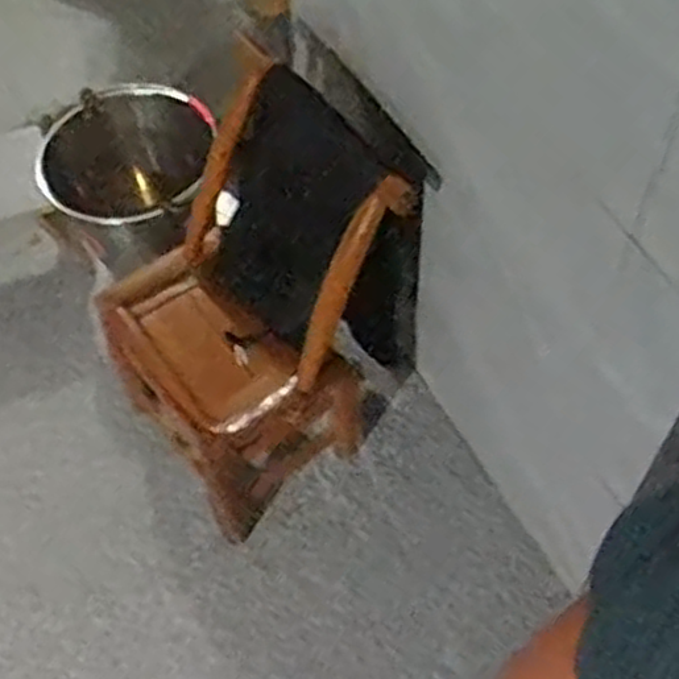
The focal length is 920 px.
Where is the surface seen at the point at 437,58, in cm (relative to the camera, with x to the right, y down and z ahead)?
(11.3, -32.3, 106.4)

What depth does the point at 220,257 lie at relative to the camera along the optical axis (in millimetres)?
1461

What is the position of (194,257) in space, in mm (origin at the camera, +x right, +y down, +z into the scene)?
(-228, -129, 1458)

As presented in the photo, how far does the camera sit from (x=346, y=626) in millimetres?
1494

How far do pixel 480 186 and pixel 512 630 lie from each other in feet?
2.459

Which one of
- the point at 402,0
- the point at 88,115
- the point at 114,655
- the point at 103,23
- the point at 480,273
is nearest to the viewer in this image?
the point at 402,0

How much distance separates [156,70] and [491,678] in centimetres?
165.9

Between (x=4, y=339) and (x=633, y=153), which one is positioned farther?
(x=4, y=339)

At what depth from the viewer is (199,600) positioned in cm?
154.3

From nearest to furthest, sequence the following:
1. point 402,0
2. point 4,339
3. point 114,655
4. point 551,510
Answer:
1. point 402,0
2. point 551,510
3. point 114,655
4. point 4,339

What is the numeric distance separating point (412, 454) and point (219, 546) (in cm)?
37.3

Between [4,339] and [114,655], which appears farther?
[4,339]

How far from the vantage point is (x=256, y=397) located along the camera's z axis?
1453mm

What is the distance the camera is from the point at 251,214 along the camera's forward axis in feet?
4.644

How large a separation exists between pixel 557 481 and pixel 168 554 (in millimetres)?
692

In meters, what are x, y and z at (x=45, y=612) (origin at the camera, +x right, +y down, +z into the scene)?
(-0.502, 0.466, 1.563)

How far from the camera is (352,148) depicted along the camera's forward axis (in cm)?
128.8

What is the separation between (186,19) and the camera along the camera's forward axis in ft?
7.778

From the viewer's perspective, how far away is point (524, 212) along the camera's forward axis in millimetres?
1055

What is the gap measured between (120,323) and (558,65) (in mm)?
845

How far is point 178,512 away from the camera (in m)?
1.621

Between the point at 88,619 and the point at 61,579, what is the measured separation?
3.62 inches
